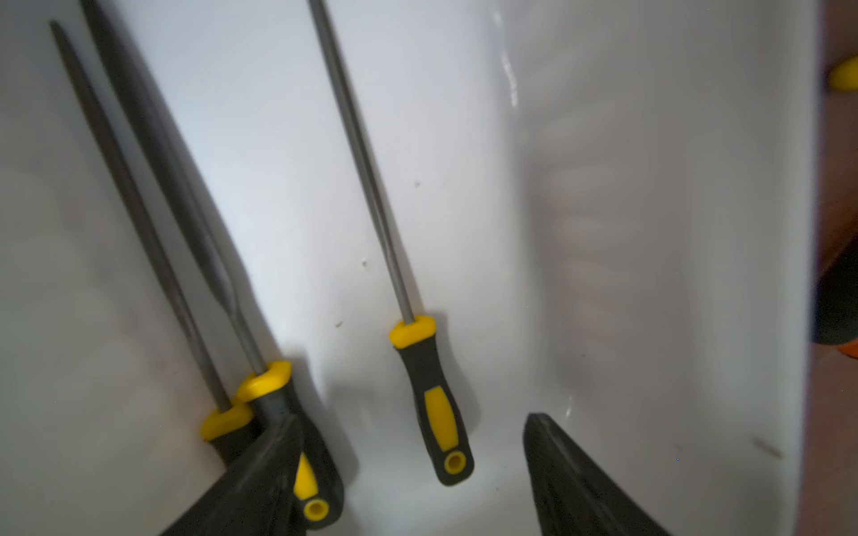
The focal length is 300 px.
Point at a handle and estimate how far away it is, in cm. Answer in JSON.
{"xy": [439, 417], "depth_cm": 11.0}
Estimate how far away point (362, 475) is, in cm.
12.1
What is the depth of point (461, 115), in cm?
9.8
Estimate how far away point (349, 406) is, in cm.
11.4
